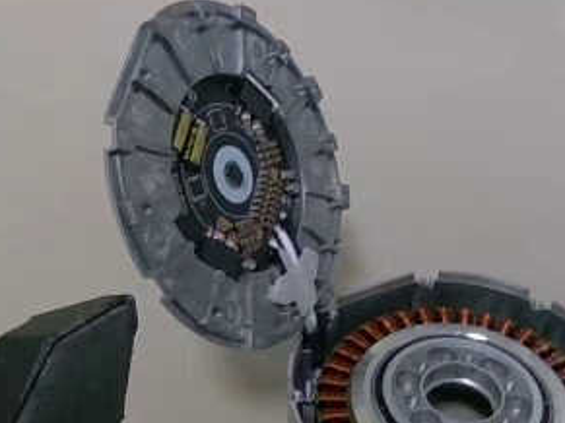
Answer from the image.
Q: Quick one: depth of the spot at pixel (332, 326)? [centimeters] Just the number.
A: 21.1
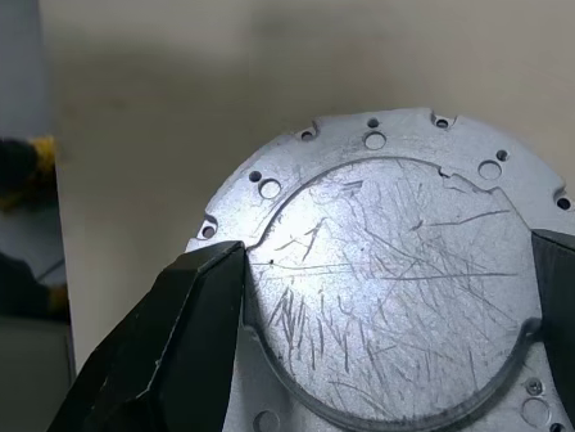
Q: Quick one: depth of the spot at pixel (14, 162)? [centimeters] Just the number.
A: 89.9
